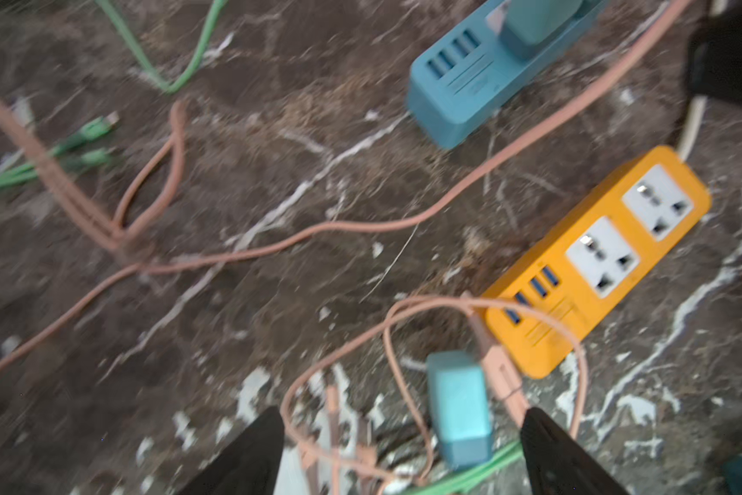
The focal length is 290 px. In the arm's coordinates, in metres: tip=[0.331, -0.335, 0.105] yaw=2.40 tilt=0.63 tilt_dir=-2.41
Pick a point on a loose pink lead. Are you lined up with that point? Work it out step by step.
Loose pink lead: pixel (386, 341)
Spot straight below the gripper: (393, 365)
Gap right in the picture ≈ -0.004 m
Gap up in the picture ≈ 0.014 m
Picture right, in the arm's axes = (cos(yaw), sin(yaw)) = (cos(2.40), sin(2.40)) = (-0.737, 0.675)
Picture up, in the arm's axes = (-sin(yaw), cos(yaw)) = (-0.675, -0.737)
Move = gap right × picture right + gap up × picture up = -0.004 × (-0.737, 0.675) + 0.014 × (-0.675, -0.737) = (-0.007, -0.013) m
Target = tip + move = (0.331, -0.335) + (-0.007, -0.013) = (0.324, -0.348) m
Length of the move = √((-0.007)² + (-0.013)²) = 0.015 m
Lined up (within 0.02 m)? 0.015 < 0.02, so yes
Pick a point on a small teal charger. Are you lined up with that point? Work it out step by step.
Small teal charger: pixel (459, 408)
Spot straight below the gripper: (393, 365)
Gap right in the picture ≈ 0.033 m
Gap up in the picture ≈ -0.013 m
Picture right, in the arm's axes = (cos(yaw), sin(yaw)) = (cos(2.40), sin(2.40)) = (-0.737, 0.675)
Picture up, in the arm's axes = (-sin(yaw), cos(yaw)) = (-0.675, -0.737)
Move = gap right × picture right + gap up × picture up = 0.033 × (-0.737, 0.675) + (-0.013) × (-0.675, -0.737) = (-0.016, 0.032) m
Target = tip + move = (0.331, -0.335) + (-0.016, 0.032) = (0.315, -0.303) m
Length of the move = √((-0.016)² + 0.032²) = 0.036 m
Lined up (within 0.02 m)? 0.036 ≥ 0.02, so no
